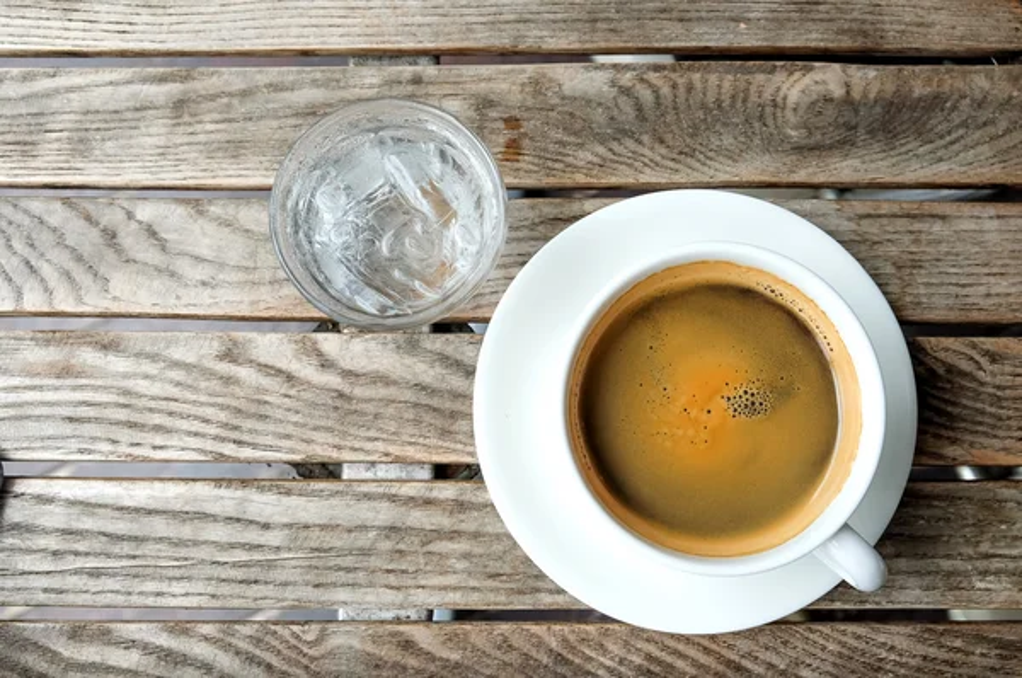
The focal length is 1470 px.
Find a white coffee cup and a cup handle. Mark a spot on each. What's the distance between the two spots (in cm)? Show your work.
White coffee cup: at (862, 467), depth ≈ 43.6 cm
Cup handle: at (854, 559), depth ≈ 42.8 cm
Offset across the image ≈ 2.6 cm
Depth offset = 43.6 − 42.8 = 0.8 cm
Total distance = √(offset across the image² + depth offset²) = √(2.6² + 0.8²) = 2.7 cm
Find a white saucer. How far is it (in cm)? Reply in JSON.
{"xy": [535, 402], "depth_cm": 47.4}
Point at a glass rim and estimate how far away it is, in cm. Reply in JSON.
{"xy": [319, 290], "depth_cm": 48.9}
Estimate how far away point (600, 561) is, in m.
0.477
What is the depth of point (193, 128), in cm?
51.0
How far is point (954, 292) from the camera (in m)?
0.504
